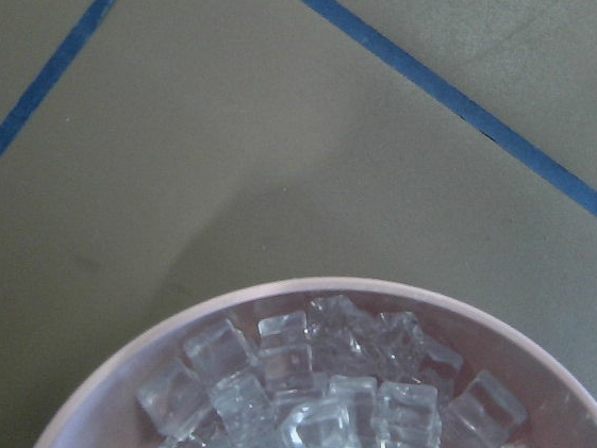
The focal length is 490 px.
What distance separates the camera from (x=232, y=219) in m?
0.24

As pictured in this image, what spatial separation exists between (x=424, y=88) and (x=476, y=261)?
0.293 feet

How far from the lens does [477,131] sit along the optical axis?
243 millimetres

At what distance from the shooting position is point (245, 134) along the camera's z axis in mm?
244

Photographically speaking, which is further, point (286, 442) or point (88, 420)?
point (286, 442)

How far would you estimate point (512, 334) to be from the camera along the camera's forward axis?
0.475 ft

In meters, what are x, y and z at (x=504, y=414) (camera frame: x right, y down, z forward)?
(0.081, 0.075, 0.193)

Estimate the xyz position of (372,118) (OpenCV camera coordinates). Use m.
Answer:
(0.037, -0.052, 0.243)

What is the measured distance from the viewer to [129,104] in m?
0.24

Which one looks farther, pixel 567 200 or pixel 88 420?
pixel 567 200

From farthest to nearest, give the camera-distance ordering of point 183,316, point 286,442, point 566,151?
point 566,151
point 286,442
point 183,316

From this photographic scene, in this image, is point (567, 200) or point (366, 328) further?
point (567, 200)

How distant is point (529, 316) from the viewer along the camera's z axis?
0.24 meters

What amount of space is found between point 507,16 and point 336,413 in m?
0.20

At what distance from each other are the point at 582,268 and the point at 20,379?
0.28 m

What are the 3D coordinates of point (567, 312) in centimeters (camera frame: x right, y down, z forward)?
(13.4, 4.4, 24.3)

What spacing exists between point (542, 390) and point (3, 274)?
0.24 m

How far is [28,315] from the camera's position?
0.24m

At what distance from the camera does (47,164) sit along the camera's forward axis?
245mm

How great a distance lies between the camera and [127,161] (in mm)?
244

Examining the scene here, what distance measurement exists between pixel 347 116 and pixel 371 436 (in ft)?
0.48

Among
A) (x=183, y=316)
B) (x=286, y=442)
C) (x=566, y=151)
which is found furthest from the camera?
(x=566, y=151)

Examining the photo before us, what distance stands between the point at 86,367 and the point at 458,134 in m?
0.22
